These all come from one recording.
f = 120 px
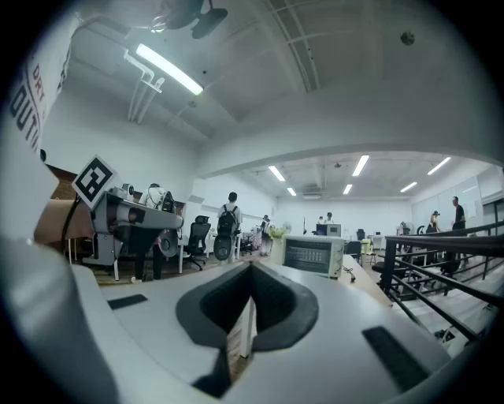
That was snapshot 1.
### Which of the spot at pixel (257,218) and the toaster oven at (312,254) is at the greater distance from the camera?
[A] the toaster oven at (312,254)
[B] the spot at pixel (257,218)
[B] the spot at pixel (257,218)

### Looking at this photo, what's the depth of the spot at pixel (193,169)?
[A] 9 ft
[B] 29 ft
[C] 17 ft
[A] 9 ft

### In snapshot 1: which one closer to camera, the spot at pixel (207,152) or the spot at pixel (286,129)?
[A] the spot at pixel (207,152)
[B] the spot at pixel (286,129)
[B] the spot at pixel (286,129)

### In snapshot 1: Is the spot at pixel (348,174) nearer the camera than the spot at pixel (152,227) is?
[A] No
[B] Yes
[A] No

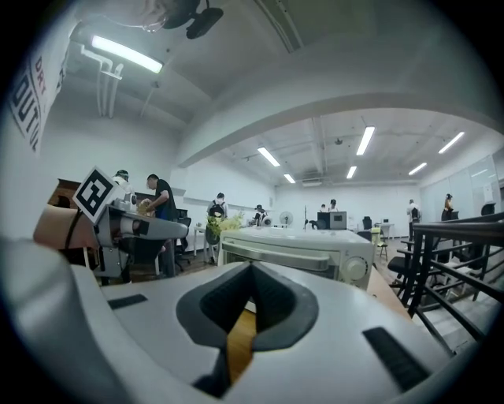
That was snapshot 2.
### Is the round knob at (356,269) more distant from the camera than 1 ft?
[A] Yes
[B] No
[B] No

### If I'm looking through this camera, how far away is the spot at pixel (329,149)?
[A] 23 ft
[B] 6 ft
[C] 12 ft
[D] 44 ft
[C] 12 ft

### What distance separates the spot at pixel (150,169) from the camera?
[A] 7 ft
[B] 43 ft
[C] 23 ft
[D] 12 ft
[A] 7 ft

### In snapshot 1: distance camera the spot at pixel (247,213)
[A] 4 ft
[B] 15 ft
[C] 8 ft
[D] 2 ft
[B] 15 ft

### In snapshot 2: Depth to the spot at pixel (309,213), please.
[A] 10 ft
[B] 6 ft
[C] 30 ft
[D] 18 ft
[D] 18 ft

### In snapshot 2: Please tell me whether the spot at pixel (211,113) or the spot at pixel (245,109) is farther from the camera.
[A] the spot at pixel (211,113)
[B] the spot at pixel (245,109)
[A] the spot at pixel (211,113)

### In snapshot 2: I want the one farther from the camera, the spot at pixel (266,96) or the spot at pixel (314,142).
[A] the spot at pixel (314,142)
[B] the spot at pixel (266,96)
[A] the spot at pixel (314,142)

